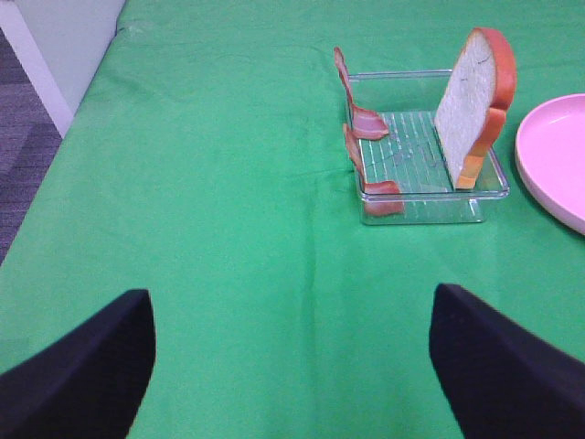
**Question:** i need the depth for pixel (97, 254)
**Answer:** approximately 430 mm

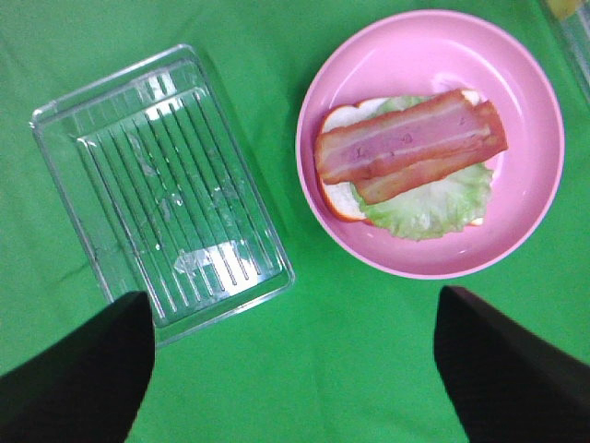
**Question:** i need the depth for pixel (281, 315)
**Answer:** approximately 387 mm

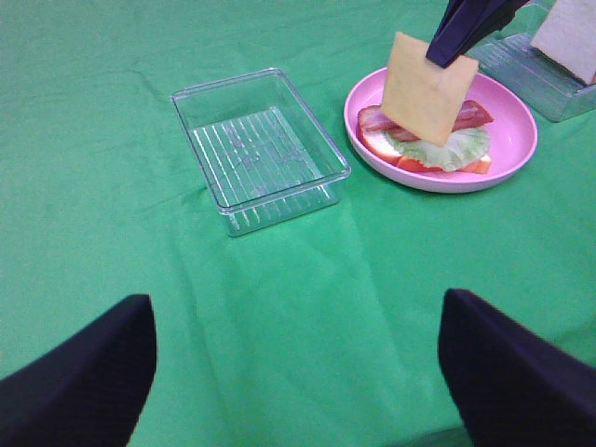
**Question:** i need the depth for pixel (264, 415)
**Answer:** approximately 339 mm

